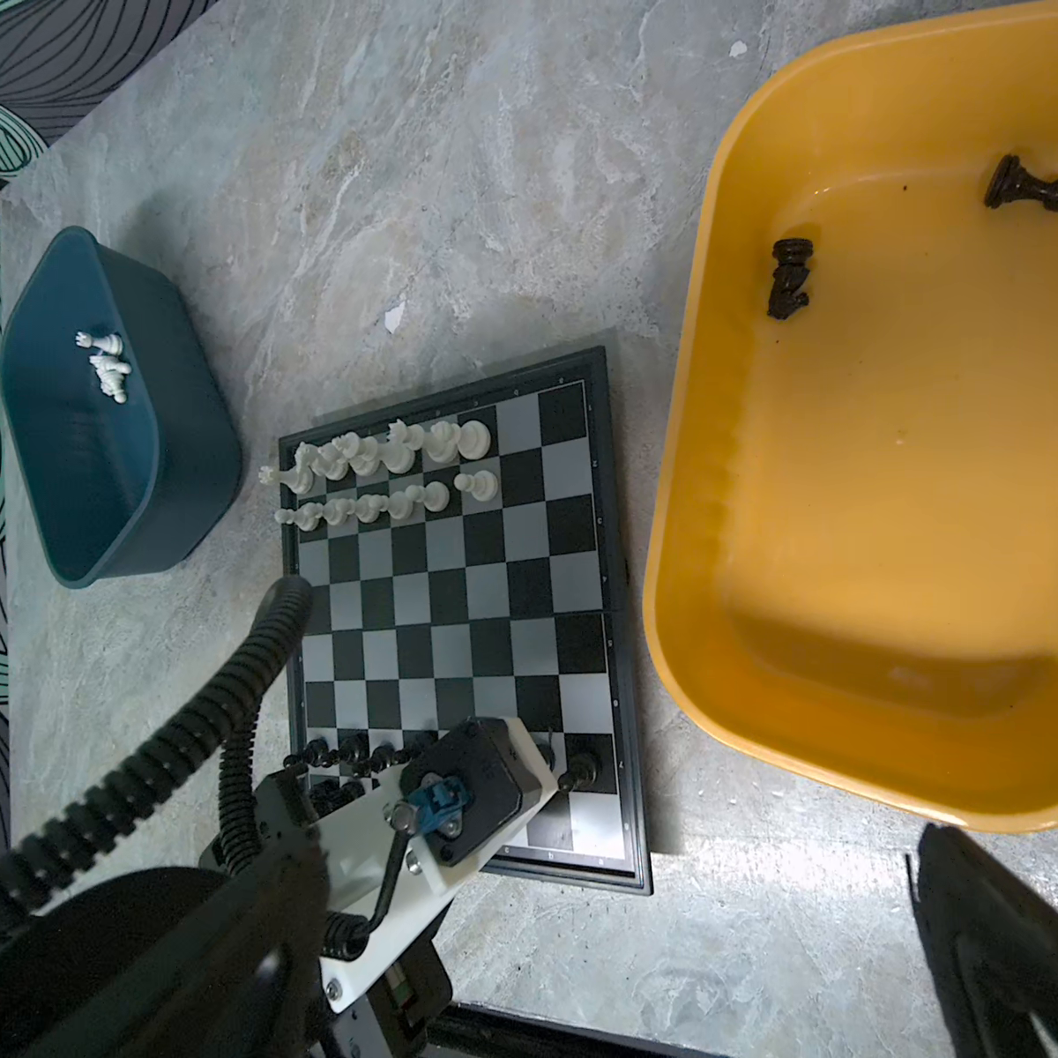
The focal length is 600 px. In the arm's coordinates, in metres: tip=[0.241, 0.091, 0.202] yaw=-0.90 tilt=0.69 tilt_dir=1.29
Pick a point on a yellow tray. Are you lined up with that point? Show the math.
Yellow tray: pixel (943, 453)
Going straight down, the gripper lands at: (798, 672)
Error right in the image ≈ 0.062 m
Error up in the image ≈ 0.089 m
Image right, in the arm's axes = (cos(yaw), sin(yaw)) = (cos(-0.90), sin(-0.90)) = (0.622, -0.783)
Image up, in the arm's axes = (-sin(yaw), cos(yaw)) = (0.783, 0.622)
Move = error right × image right + error up × image up = 0.062 × (0.622, -0.783) + 0.089 × (0.783, 0.622) = (0.108, 0.007) m
Target = tip + move = (0.241, 0.091) + (0.108, 0.007) = (0.349, 0.098) m
Distance to move = √(0.108² + 0.007²) = 0.108 m
Lined up (within 0.02 m)? 0.108 ≥ 0.02, so no
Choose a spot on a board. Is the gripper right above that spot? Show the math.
Board: pixel (473, 600)
Going straight down, the gripper lands at: (798, 672)
Error right in the image ≈ -0.169 m
Error up in the image ≈ 0.028 m
Image right, in the arm's axes = (cos(yaw), sin(yaw)) = (cos(-0.90), sin(-0.90)) = (0.622, -0.783)
Image up, in the arm's axes = (-sin(yaw), cos(yaw)) = (0.783, 0.622)
Move = error right × image right + error up × image up = -0.169 × (0.622, -0.783) + 0.028 × (0.783, 0.622) = (-0.083, 0.150) m
Target = tip + move = (0.241, 0.091) + (-0.083, 0.150) = (0.158, 0.241) m
Distance to move = √((-0.083)² + 0.150²) = 0.171 m
Lined up (within 0.02 m)? 0.171 ≥ 0.02, so no
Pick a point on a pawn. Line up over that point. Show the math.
Pawn: pixel (480, 482)
Going straight down, the gripper lands at: (798, 672)
Error right in the image ≈ -0.161 m
Error up in the image ≈ 0.088 m
Image right, in the arm's axes = (cos(yaw), sin(yaw)) = (cos(-0.90), sin(-0.90)) = (0.622, -0.783)
Image up, in the arm's axes = (-sin(yaw), cos(yaw)) = (0.783, 0.622)
Move = error right × image right + error up × image up = -0.161 × (0.622, -0.783) + 0.088 × (0.783, 0.622) = (-0.031, 0.181) m
Target = tip + move = (0.241, 0.091) + (-0.031, 0.181) = (0.210, 0.272) m
Distance to move = √((-0.031)² + 0.181²) = 0.184 m
Lined up before moving (within 0.02 m)? 0.184 ≥ 0.02, so no
